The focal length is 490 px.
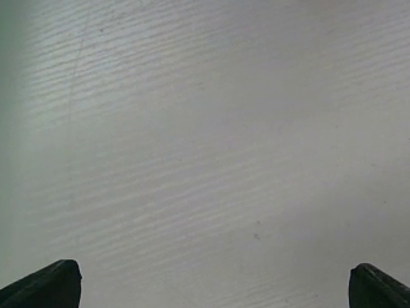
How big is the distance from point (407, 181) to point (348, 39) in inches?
3.27

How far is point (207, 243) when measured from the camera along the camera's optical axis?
0.903ft

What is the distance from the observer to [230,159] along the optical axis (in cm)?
27.0

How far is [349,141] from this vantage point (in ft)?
0.870

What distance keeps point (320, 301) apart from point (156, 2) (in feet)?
0.616

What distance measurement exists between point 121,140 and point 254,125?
7.4cm

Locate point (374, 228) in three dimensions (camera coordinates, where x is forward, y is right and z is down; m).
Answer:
(0.268, 0.096, 0.042)

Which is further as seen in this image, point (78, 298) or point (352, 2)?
point (352, 2)

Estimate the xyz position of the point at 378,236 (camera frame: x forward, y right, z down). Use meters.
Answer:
(0.268, 0.098, 0.046)

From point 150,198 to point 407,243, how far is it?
0.148m

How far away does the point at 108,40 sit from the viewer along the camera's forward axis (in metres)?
0.270

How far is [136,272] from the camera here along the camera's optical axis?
27.9 cm

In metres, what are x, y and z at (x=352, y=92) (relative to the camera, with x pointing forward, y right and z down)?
(0.263, 0.079, -0.032)

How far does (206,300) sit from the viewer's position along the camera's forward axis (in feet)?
0.912

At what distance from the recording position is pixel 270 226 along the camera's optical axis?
0.892 ft

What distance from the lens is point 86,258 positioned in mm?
281

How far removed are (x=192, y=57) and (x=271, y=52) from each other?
42mm

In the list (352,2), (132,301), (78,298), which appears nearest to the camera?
(78,298)

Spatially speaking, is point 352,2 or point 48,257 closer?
point 352,2

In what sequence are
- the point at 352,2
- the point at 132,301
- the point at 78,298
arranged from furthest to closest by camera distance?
the point at 132,301 → the point at 352,2 → the point at 78,298

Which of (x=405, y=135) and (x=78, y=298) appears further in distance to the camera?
(x=405, y=135)

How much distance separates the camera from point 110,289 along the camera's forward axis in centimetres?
28.1

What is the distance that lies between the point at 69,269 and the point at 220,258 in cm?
14.6
